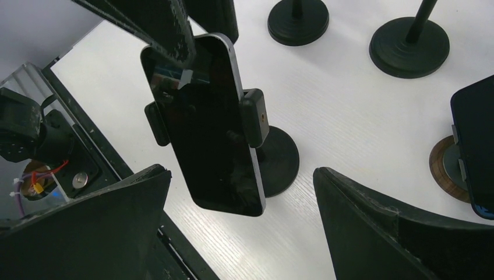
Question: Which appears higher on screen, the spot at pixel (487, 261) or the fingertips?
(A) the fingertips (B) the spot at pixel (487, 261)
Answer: (A)

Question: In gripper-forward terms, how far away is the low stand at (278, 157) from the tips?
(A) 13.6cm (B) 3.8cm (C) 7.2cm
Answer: (A)

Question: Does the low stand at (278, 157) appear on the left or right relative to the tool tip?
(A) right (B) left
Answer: (A)

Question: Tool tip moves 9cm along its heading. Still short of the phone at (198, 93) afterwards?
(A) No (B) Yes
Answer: (A)

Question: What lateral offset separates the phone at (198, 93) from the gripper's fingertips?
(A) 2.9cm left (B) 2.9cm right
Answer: (A)

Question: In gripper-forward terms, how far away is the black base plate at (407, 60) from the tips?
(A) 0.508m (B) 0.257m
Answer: (B)

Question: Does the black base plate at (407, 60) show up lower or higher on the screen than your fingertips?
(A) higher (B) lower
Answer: (A)

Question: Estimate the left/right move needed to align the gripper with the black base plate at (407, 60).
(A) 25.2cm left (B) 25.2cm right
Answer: (B)

